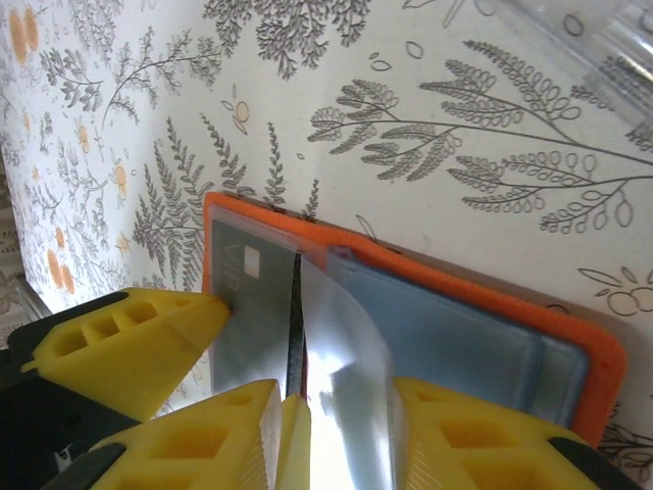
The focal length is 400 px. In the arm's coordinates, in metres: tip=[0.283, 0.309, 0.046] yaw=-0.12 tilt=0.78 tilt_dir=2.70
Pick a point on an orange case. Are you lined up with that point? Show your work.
Orange case: at (606, 356)
Where the gripper would land, going straight down: (395, 357)
Gap right in the picture ≈ 0.048 m
Gap up in the picture ≈ 0.014 m
Picture right, in the arm's axes = (cos(yaw), sin(yaw)) = (cos(-0.12), sin(-0.12)) = (0.993, -0.120)
Picture up, in the arm's axes = (-sin(yaw), cos(yaw)) = (0.120, 0.993)
Move = gap right × picture right + gap up × picture up = 0.048 × (0.993, -0.120) + 0.014 × (0.120, 0.993) = (0.049, 0.008) m
Goal = tip + move = (0.283, 0.309) + (0.049, 0.008) = (0.332, 0.317) m
Distance to move = √(0.049² + 0.008²) = 0.050 m
Lined up (within 0.02 m)? 0.050 ≥ 0.02, so no
